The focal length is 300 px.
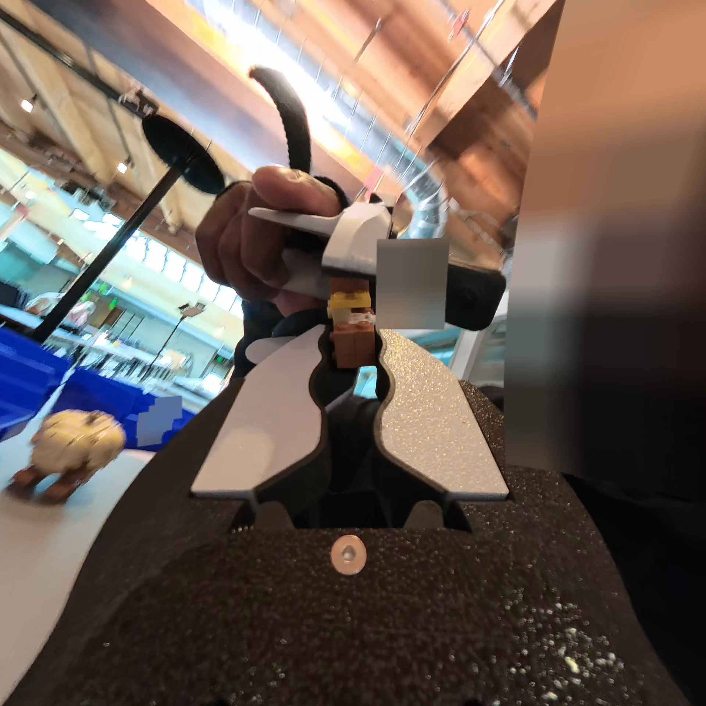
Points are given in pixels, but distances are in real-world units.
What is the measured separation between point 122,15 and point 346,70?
1.399 metres

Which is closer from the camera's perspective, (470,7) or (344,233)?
(344,233)

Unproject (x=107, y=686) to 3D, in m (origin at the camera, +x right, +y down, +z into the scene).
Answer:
(-0.030, 0.041, 0.037)

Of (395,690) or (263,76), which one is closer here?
(395,690)

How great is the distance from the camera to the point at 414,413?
8.1 cm

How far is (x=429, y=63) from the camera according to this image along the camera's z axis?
1.990 m

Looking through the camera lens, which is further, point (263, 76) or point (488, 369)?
point (488, 369)

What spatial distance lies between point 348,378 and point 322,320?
0.077 m

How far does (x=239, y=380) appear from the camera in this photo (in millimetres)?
93

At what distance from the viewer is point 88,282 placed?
1.272m

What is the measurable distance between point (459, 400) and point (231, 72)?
2901 mm

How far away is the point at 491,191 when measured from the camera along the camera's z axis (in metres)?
2.557

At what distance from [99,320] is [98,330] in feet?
0.778

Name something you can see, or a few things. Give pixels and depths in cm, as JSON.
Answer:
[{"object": "little brick build", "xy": [353, 336], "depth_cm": 11.5}, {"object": "cream brick animal", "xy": [74, 443], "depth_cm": 30.5}, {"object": "white table", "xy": [46, 535], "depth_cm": 25.6}]

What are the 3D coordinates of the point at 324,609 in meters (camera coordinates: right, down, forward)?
(-0.004, 0.037, 0.043)

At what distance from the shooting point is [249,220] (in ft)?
0.482

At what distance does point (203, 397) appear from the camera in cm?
459.2

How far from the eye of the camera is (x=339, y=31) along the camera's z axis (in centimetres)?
203.1
